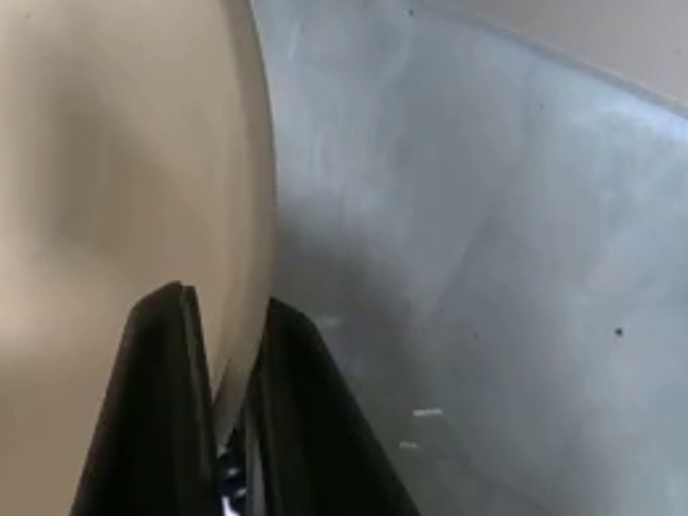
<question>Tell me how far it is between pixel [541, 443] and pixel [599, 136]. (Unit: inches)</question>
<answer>8.2in</answer>
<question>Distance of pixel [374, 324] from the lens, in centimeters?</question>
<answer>63.2cm</answer>
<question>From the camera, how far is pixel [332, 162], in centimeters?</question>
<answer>63.0cm</answer>
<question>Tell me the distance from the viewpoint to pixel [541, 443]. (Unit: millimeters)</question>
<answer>629mm</answer>
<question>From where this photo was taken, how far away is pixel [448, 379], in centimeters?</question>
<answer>63.1cm</answer>
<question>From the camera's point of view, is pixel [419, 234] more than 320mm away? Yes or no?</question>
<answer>yes</answer>
